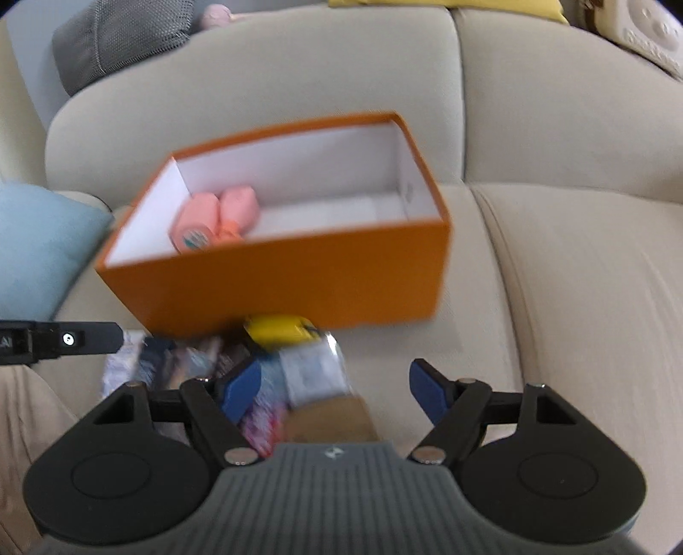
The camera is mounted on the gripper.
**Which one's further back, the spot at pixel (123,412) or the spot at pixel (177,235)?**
the spot at pixel (177,235)

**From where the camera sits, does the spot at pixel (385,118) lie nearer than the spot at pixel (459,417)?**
no

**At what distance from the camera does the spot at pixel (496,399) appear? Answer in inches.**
3.3 in

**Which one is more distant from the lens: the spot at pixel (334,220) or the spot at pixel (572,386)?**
the spot at pixel (334,220)

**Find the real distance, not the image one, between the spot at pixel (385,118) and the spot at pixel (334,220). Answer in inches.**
5.7 in

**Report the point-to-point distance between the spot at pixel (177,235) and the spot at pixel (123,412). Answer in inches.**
12.9 in

